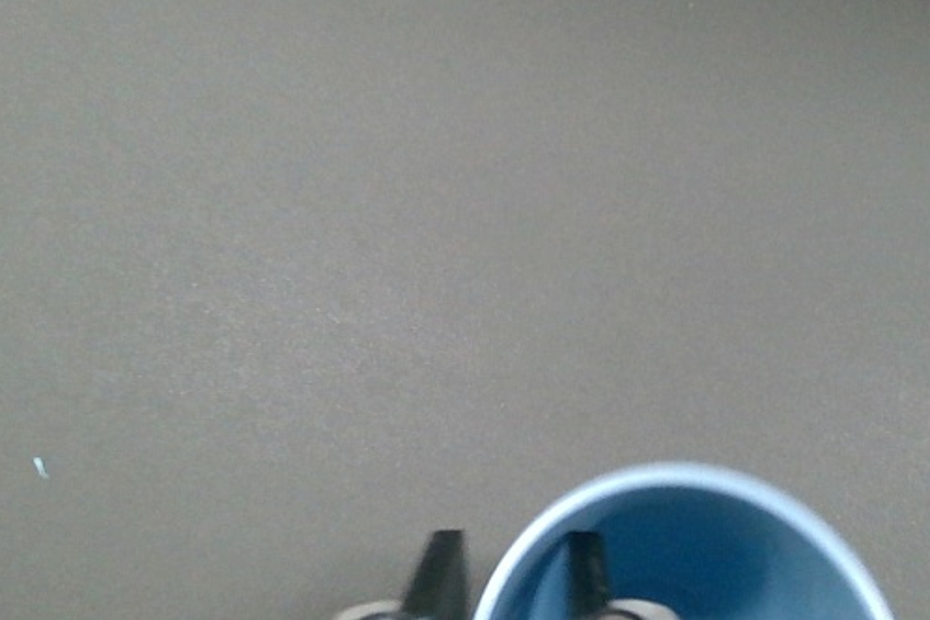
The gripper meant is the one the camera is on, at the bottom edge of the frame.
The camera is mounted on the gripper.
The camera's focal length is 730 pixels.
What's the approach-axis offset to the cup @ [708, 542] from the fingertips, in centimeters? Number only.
2.4
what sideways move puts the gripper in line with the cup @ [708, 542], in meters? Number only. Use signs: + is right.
0.048
